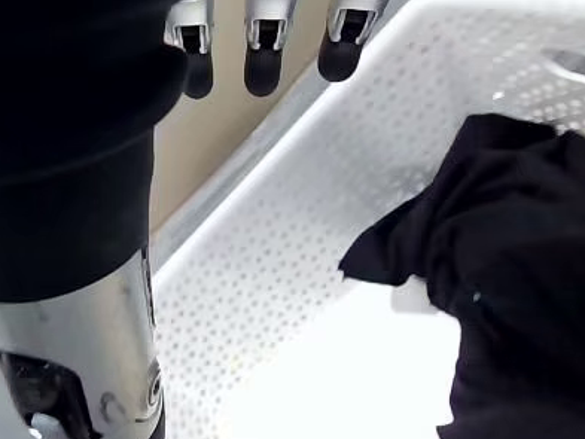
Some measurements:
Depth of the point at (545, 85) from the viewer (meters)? Approx. 0.256m.
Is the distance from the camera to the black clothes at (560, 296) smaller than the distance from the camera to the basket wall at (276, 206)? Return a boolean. True
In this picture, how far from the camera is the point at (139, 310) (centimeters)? Approx. 7.0cm.
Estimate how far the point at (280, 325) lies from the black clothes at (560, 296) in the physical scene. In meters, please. Approx. 0.173m.
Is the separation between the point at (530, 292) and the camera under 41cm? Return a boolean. True
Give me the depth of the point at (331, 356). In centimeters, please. Approx. 32.2cm.
